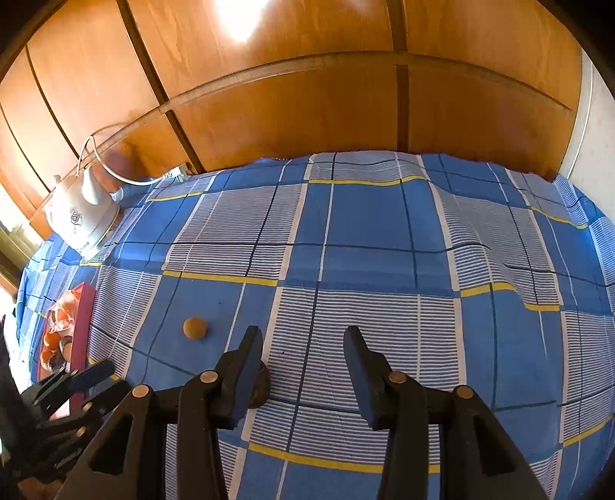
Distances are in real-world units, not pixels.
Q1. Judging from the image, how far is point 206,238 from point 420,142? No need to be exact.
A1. Approx. 36 cm.

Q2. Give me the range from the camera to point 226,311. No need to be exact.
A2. Approx. 23 cm.

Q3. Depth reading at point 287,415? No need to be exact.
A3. Approx. 16 cm.

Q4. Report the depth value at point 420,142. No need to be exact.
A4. Approx. 31 cm.

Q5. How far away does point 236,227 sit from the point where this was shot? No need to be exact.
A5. Approx. 29 cm.

